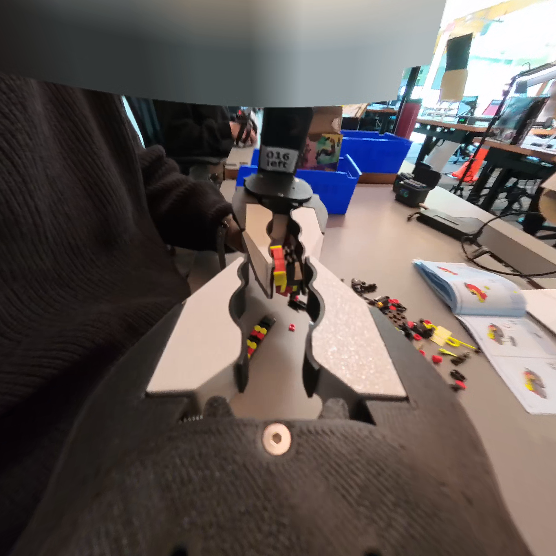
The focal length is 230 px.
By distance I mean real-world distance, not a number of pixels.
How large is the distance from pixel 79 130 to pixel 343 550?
303 millimetres

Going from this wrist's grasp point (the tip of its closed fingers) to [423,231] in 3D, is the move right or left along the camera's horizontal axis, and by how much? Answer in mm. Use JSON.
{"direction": "right", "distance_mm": 341}

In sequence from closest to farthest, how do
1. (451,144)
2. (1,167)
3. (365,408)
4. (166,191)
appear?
(365,408) → (1,167) → (166,191) → (451,144)

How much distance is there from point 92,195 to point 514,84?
250.2 cm

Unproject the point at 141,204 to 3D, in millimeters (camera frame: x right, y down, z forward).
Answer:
(-178, -95, 303)

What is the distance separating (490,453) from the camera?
0.677ft

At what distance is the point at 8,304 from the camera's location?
15.1cm

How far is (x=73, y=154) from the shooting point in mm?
202

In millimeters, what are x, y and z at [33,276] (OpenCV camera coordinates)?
(-175, -1, 167)

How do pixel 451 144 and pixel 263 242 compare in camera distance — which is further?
pixel 451 144

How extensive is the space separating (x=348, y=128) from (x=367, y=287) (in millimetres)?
917

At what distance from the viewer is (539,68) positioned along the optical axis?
1437mm

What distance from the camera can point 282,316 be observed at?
321mm

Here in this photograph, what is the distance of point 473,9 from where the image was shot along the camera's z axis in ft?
13.923

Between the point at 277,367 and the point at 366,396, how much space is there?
21.2 centimetres

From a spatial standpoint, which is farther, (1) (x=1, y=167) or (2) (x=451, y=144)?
(2) (x=451, y=144)

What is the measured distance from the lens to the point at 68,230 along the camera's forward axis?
195mm

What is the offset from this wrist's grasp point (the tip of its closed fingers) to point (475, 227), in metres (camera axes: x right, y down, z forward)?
(0.444, -0.099, 0.372)

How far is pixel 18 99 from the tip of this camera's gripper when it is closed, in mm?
199

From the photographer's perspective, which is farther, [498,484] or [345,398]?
[498,484]

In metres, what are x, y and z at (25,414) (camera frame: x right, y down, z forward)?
(-0.169, 0.091, 0.156)

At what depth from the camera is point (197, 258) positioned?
0.416 m

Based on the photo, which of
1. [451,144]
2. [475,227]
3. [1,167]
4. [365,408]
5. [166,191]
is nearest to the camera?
[365,408]

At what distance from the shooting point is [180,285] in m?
0.321

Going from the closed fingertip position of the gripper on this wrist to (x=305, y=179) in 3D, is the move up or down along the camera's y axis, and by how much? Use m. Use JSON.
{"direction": "up", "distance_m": 0.213}

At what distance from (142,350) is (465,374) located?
33.1 centimetres

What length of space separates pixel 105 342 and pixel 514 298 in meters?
0.505
